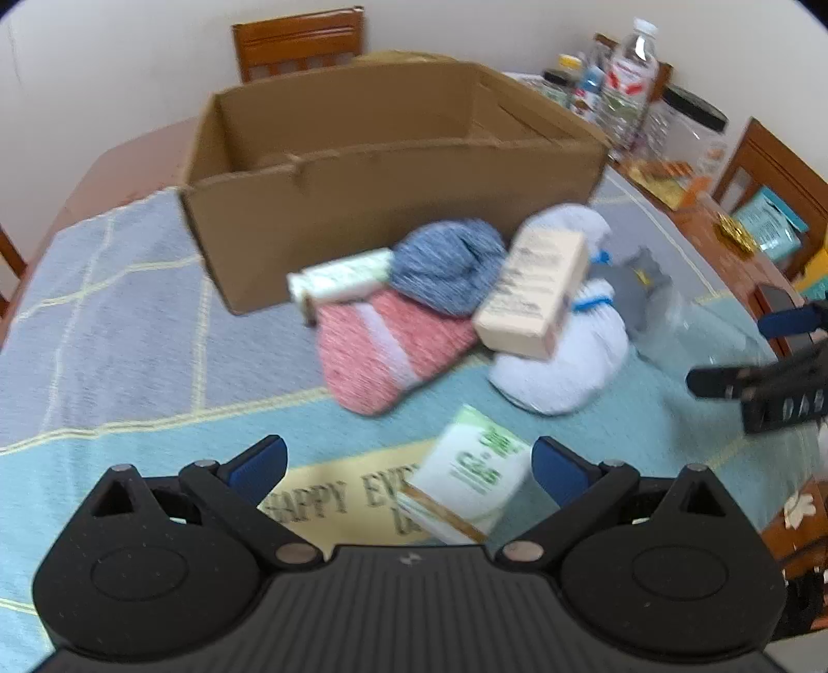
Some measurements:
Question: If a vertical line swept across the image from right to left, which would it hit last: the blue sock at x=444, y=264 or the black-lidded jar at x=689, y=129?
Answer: The blue sock.

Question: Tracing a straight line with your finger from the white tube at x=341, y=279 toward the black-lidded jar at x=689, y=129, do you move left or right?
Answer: Right.

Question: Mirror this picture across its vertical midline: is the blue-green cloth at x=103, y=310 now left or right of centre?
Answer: Right.

